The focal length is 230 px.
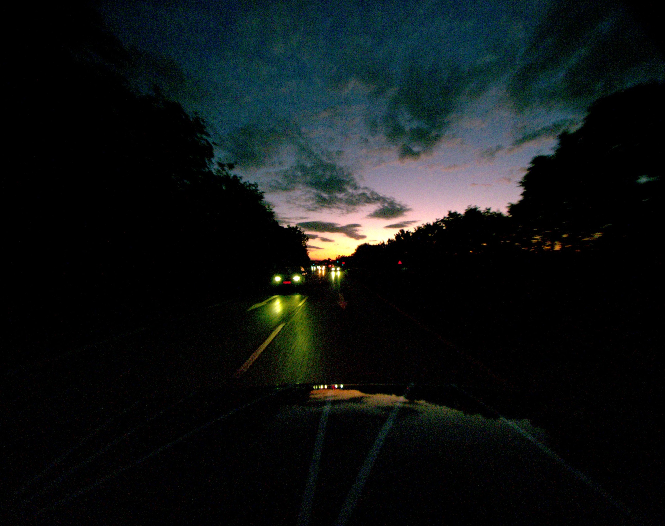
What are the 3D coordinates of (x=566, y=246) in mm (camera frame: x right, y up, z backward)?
(18668, 1563, -18720)

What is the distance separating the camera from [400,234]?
5969 cm

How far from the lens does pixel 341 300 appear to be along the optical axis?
1110 cm

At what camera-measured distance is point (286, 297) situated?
42.0ft

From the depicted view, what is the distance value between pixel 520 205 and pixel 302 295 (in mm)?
20067

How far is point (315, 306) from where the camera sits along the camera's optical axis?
9.77 metres

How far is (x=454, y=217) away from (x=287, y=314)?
33.3m

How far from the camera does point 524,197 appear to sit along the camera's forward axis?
20.8 metres

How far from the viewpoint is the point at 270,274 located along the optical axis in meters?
39.8

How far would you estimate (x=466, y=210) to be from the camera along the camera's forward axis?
31913 millimetres

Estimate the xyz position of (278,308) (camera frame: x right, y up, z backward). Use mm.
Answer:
(-2263, -1743, -9561)

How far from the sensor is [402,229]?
59.7 meters

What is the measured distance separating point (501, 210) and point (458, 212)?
34.3 ft

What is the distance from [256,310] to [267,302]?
1849 millimetres

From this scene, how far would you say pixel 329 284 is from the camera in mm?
20905

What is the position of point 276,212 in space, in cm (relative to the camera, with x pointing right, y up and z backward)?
(-922, 855, -3780)
